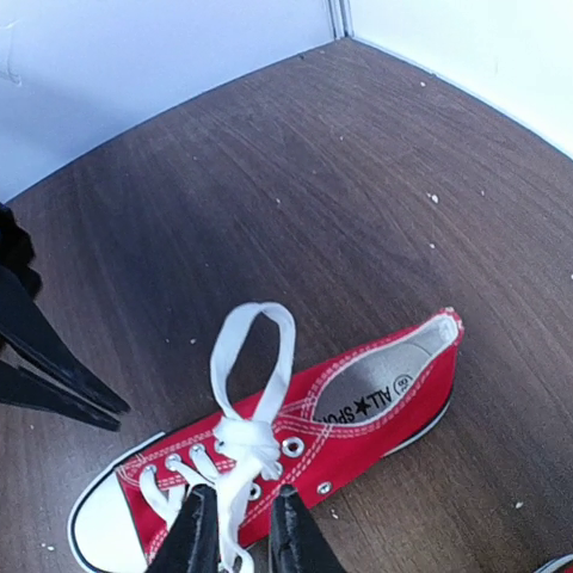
In the image, to move the white rubber toe cap located at (x=102, y=528) to the insole, is the direction down or up?
up
With the white rubber toe cap located at (x=102, y=528) as the goal, is the required motion of the insole to the left or to the right in the image?
left
Say the robot moves its gripper 1 inch forward in the direction it's pointing. Would the fingertips end up short of where they'd be level with the white rubber toe cap located at (x=102, y=528)?
yes
